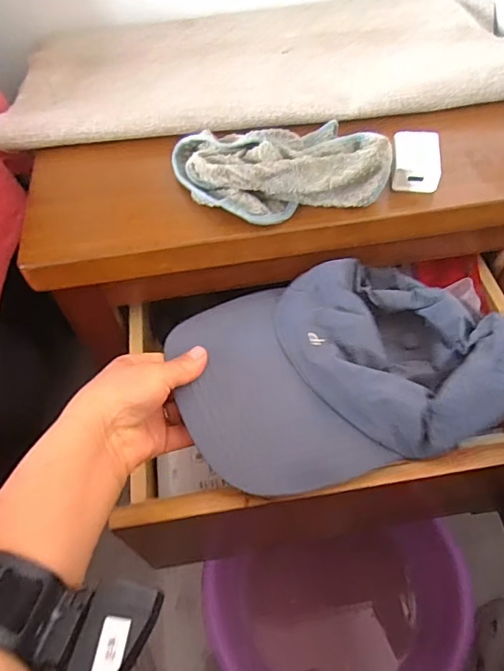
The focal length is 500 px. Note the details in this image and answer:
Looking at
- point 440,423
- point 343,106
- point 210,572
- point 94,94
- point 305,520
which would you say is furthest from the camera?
point 305,520

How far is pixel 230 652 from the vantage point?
0.539 meters

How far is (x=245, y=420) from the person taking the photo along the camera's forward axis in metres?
0.329

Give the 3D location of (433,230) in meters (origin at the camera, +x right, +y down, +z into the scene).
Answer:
(0.146, -0.085, 0.400)

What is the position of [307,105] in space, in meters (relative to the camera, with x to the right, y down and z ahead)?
(0.049, -0.203, 0.437)

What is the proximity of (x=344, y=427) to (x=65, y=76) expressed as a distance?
45.2 centimetres

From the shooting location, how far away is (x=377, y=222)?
39.8 cm

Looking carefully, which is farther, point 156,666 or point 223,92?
point 156,666

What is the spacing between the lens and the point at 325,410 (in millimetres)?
335

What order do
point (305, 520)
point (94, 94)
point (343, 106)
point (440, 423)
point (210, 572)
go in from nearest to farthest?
point (440, 423)
point (343, 106)
point (94, 94)
point (210, 572)
point (305, 520)

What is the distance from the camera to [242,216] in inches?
14.58

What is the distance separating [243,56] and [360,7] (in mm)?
157

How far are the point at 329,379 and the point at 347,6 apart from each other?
470 mm

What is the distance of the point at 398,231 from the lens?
1.315 feet

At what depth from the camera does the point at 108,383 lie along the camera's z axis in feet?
0.960

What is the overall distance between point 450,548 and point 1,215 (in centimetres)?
60.4

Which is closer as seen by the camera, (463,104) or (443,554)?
(463,104)

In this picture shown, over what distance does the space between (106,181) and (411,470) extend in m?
0.337

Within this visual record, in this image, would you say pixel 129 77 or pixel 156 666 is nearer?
pixel 129 77

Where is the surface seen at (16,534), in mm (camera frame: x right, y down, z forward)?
(-109, 92, 231)

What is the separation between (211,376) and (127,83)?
336 millimetres

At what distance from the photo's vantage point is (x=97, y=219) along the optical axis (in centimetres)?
40.2

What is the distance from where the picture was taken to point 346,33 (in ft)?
1.720
